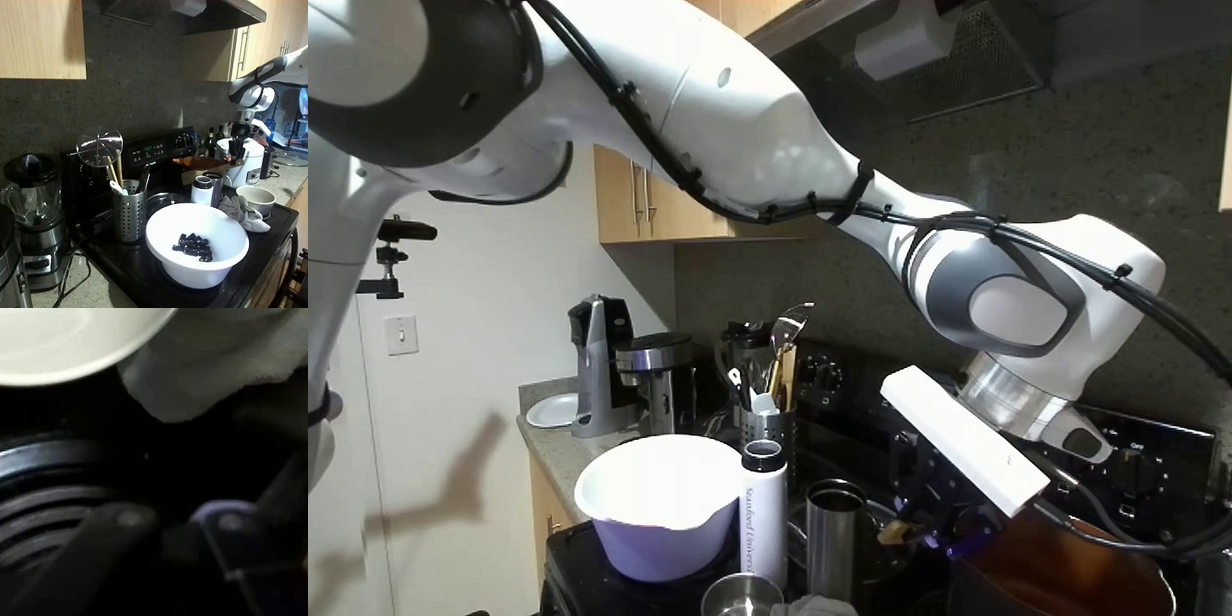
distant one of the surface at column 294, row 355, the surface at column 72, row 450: the surface at column 72, row 450
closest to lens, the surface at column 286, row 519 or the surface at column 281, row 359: the surface at column 286, row 519
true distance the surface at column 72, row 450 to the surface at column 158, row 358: 69mm
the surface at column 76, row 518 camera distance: 363mm
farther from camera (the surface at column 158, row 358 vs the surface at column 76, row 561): the surface at column 158, row 358
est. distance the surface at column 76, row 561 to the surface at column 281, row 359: 207mm
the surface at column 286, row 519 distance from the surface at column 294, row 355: 186mm
